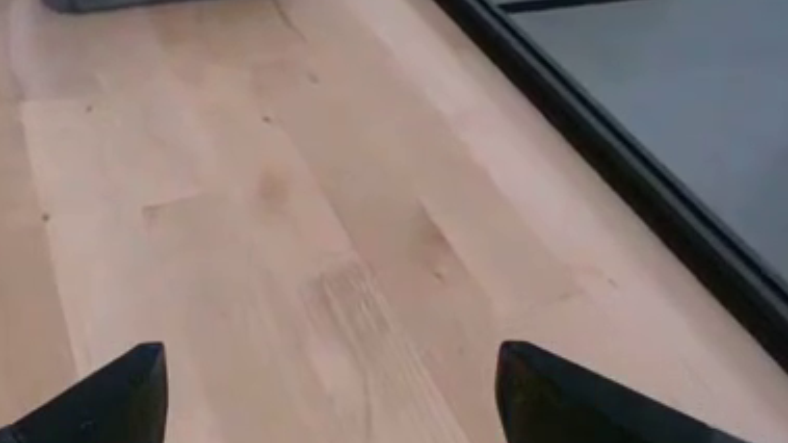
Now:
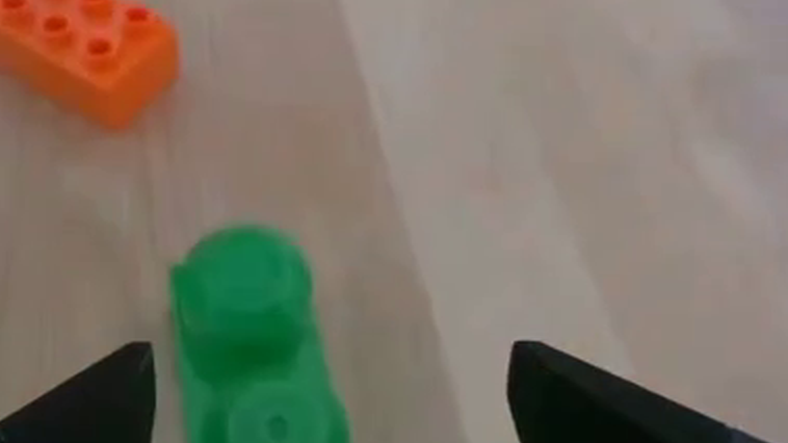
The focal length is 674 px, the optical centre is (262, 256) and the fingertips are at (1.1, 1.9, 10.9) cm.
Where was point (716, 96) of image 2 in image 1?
[330, 303]
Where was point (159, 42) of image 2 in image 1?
out of view
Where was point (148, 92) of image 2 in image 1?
out of view
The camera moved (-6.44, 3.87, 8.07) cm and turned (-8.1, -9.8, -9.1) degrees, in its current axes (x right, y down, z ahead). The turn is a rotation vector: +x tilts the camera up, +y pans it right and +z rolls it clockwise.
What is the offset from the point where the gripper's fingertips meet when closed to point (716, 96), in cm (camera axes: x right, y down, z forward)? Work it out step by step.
Match in image 1: (330, 303)
Lens distortion: small
Without the rotation = (330, 303) rotated by (8.1, 9.8, 9.1) degrees = (448, 228)
Disparity in x = 448 - 716 = -268 px
Pixels from centre = 448 - 262 = 186 px
Depth = (focal length * move right - pixels from centre * move ahead) / disparity = (674 * (-6.44) - 186 * 8.07) / (-268) = (-4340.56 - 1501.02) / (-268) = -5841.58 / (-268) = 21.8 cm
Right of the camera = (x - centre x) * depth / focal length = (716 - 262) * 21.8 / 674 = 14.7 cm
Down from the camera = (y - centre y) * depth / focal length = (96 - 256) * 21.8 / 674 = -5.2 cm
From the fingertips = (right, down, depth) - fingertips = (14.7, -5.2, 21.8) - (1.1, 1.9, 10.9) = (13.6, -7.1, 10.9) cm
Between the fingers? no
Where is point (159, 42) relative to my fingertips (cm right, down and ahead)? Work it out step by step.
Match in image 1: out of view, so can't triangulate
Estimated depth ~ 18.7 cm
Right of the camera = (x - centre x) * depth / focal length = (159 - 262) * 18.7 / 674 = -2.9 cm
Down from the camera = (y - centre y) * depth / focal length = (42 - 256) * 18.7 / 674 = -5.9 cm
From the fingertips = (right, down, depth) - fingertips = (-2.9, -5.9, 18.7) - (1.1, 1.9, 10.9) = (-4.0, -7.8, 7.8) cm
Between the fingers? no
